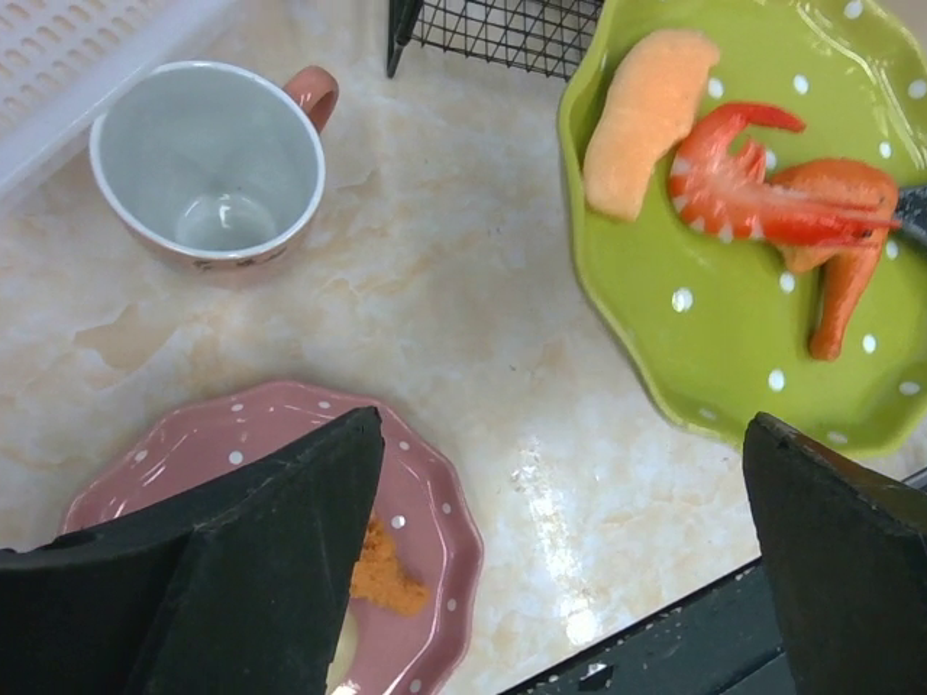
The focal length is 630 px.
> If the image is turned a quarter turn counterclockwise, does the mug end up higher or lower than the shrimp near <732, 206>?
lower
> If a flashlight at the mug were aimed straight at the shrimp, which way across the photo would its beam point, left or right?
right
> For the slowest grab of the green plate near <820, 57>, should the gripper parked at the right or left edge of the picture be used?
left
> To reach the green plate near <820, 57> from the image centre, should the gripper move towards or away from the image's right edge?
towards
